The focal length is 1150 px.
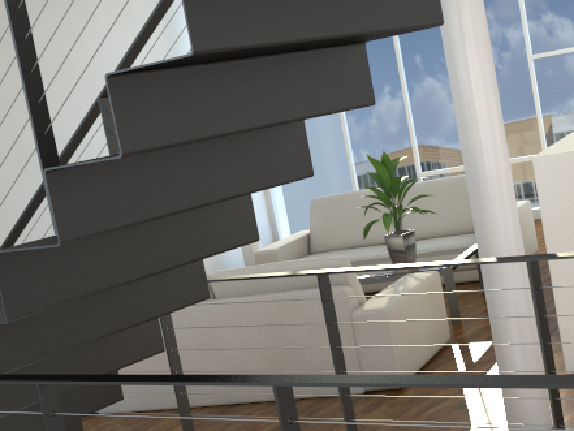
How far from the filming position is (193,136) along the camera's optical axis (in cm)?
251

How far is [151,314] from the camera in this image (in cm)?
337

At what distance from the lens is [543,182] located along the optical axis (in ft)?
14.1

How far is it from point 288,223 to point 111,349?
606cm

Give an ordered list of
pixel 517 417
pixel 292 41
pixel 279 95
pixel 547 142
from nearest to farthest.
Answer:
1. pixel 292 41
2. pixel 279 95
3. pixel 517 417
4. pixel 547 142

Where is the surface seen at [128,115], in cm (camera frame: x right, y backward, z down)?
(-32, -237, -20)

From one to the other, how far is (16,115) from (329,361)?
113 inches

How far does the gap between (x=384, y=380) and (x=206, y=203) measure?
1020mm

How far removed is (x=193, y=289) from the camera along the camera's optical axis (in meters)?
3.51

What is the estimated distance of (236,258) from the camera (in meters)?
8.93

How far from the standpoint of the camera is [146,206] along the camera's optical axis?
2726mm

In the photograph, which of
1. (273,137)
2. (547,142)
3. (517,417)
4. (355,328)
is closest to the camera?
(273,137)

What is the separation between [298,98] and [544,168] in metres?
1.76

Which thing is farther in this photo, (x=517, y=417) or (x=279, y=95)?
(x=517, y=417)

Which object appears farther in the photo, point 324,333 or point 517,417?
point 324,333

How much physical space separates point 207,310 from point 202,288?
4.38 feet

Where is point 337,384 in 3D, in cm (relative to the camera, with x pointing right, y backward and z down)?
(9, -204, 30)

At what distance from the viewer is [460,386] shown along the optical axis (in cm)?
187

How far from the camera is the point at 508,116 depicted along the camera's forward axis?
28.7ft

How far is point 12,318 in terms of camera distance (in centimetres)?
270

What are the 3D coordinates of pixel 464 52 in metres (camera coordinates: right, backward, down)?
(0.56, -3.62, -0.51)

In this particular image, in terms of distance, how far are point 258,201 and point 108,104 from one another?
5802 mm

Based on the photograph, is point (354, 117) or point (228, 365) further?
point (354, 117)
